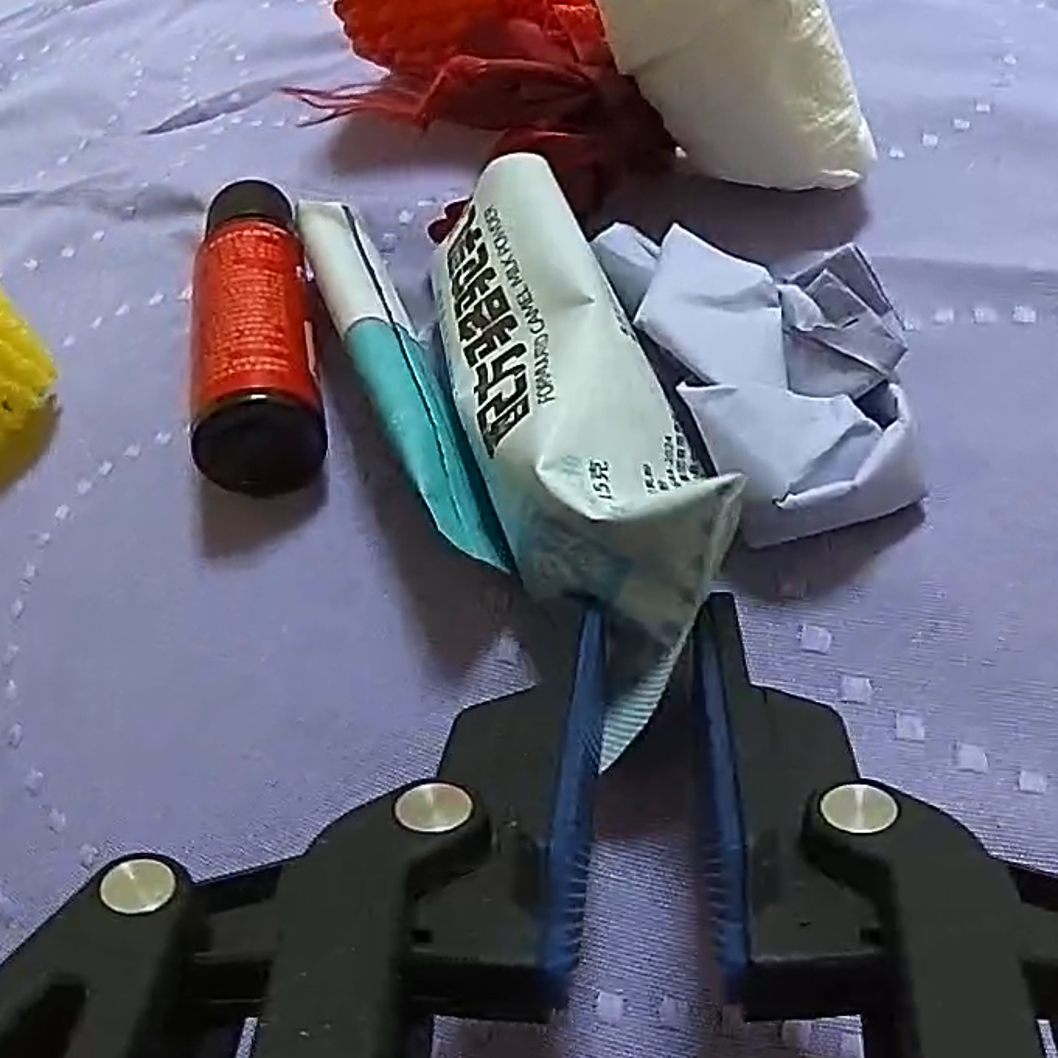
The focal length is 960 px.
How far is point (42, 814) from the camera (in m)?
0.118
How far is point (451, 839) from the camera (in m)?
0.071
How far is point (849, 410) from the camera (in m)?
0.138
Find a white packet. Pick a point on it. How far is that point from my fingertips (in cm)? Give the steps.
Where the fingertips would meet: at (660, 654), depth ≈ 12.9 cm
White packet: at (609, 511), depth ≈ 11.3 cm
Forward = object depth − fingertip depth = 11.3 − 12.9 = -1.6 cm
Right of the fingertips ≈ -0.6 cm
Down from the fingertips ≈ -2.2 cm
Distance = √(forward² + right² + down²) = √((-1.6)² + (-0.6)² + (-2.2)²) = 2.8 cm
